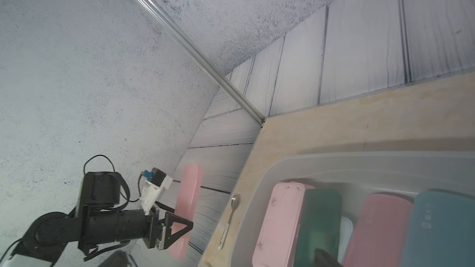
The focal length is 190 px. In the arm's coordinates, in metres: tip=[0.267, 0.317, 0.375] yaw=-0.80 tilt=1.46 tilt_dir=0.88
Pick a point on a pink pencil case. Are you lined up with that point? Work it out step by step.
Pink pencil case: pixel (190, 189)
Where the gripper would land, going straight down: below the picture
Error right in the picture ≈ -0.244 m
Error up in the picture ≈ 0.276 m
Picture right, in the arm's axes = (cos(yaw), sin(yaw)) = (cos(-0.80), sin(-0.80)) = (0.697, -0.717)
Picture up, in the arm's axes = (-sin(yaw), cos(yaw)) = (0.717, 0.697)
Move = error right × picture right + error up × picture up = -0.244 × (0.697, -0.717) + 0.276 × (0.717, 0.697) = (0.028, 0.367) m
Target = tip + move = (0.267, 0.317) + (0.028, 0.367) = (0.295, 0.684) m
Length of the move = √(0.028² + 0.367²) = 0.368 m
Lined up (within 0.02 m)? 0.368 ≥ 0.02, so no
